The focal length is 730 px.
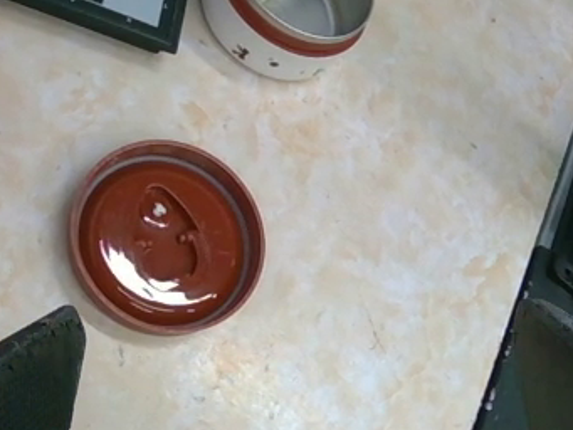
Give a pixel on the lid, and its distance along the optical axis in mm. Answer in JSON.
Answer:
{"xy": [167, 237], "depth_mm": 436}

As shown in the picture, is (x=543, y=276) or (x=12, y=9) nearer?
(x=12, y=9)

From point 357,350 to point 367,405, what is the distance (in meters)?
0.036

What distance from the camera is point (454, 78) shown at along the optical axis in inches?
24.01

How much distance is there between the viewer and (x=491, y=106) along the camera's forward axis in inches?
24.35

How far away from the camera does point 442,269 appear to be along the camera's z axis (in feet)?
1.743

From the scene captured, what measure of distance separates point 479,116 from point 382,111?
101 millimetres

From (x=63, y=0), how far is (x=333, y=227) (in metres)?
0.224

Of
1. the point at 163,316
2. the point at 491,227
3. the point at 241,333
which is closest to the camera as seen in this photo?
the point at 163,316

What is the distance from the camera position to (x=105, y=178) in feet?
1.400

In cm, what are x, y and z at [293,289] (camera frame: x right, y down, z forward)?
(0.5, 4.8, 46.9)

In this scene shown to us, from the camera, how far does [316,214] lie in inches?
19.59

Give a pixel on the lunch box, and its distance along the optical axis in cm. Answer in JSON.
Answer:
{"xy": [251, 32], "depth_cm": 47.8}

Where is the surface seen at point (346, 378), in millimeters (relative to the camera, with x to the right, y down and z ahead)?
(39, 105, 463)

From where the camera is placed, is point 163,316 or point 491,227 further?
point 491,227

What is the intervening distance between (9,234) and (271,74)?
0.208 m

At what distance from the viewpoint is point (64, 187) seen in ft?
1.389

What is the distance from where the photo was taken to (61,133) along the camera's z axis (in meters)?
0.434

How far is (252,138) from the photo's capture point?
496 millimetres
